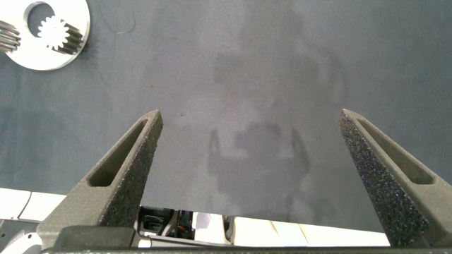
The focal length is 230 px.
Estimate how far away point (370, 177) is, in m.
0.10
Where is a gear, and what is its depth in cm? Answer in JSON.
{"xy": [61, 36], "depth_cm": 28.6}
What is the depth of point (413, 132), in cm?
28.7
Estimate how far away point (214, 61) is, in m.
0.30
